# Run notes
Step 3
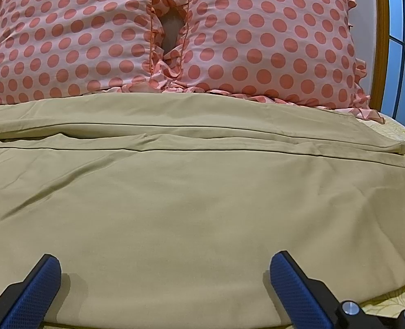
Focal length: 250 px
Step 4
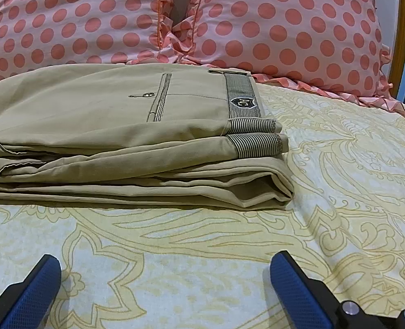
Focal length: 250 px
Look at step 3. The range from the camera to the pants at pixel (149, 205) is 161 millimetres.
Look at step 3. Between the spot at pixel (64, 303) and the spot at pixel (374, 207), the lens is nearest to the spot at pixel (64, 303).
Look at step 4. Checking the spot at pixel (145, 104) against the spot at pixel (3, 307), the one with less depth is the spot at pixel (3, 307).
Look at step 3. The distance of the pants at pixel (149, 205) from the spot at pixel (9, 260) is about 96 millimetres.
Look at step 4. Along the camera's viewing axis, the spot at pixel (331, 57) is 370 millimetres out.
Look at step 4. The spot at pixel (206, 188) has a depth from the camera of 152 millimetres.
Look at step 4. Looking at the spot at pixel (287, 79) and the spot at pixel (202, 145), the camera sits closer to the spot at pixel (202, 145).
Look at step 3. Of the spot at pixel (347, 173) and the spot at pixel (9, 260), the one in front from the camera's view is the spot at pixel (9, 260).
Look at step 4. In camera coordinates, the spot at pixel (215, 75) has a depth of 297 millimetres.
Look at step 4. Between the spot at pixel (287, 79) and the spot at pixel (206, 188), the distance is 333 millimetres.
